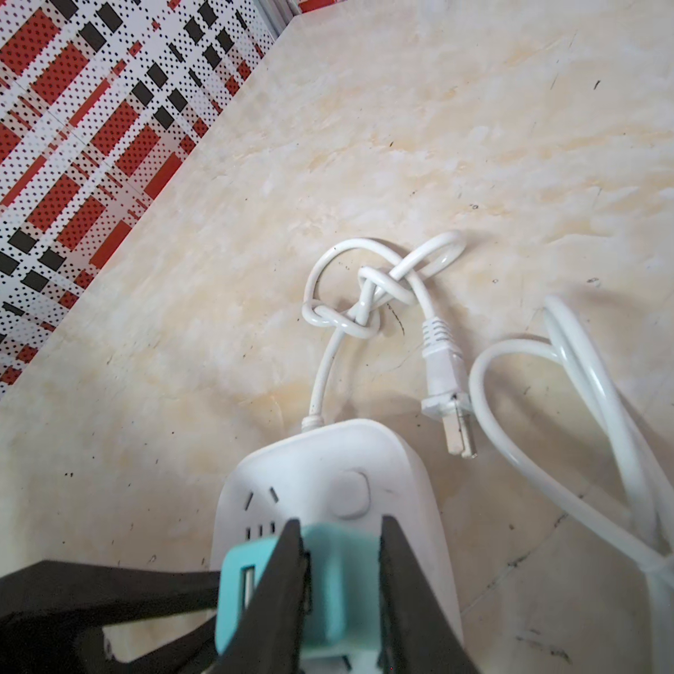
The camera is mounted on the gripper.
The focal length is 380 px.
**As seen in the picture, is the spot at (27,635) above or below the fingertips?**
below

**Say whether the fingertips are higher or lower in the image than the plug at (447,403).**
lower

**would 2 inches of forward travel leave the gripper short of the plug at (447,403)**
yes

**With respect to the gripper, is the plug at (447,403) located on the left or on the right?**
right

